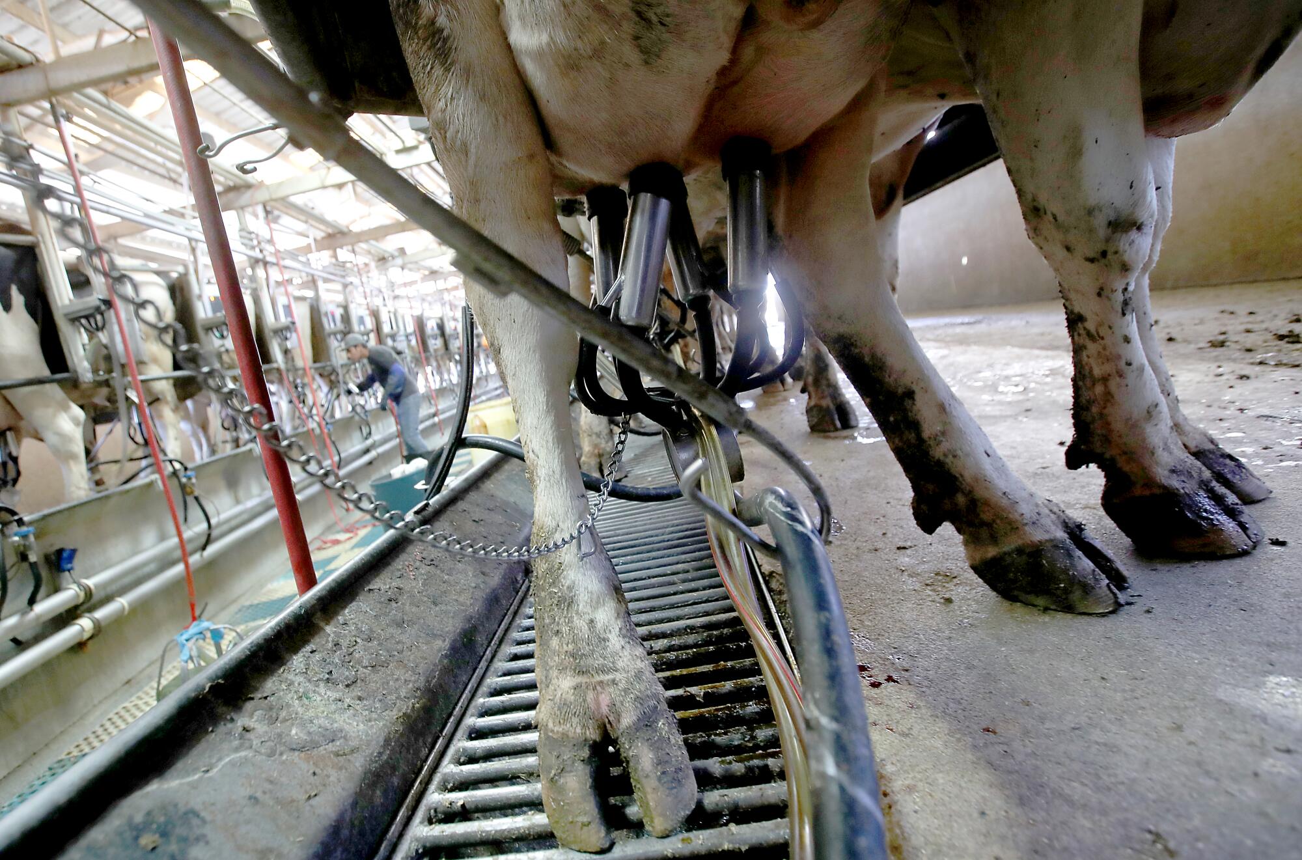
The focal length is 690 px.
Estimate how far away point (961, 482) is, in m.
0.81
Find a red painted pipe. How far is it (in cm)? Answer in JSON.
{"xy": [230, 299], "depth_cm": 94.4}
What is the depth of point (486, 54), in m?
0.71
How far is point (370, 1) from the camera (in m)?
0.83
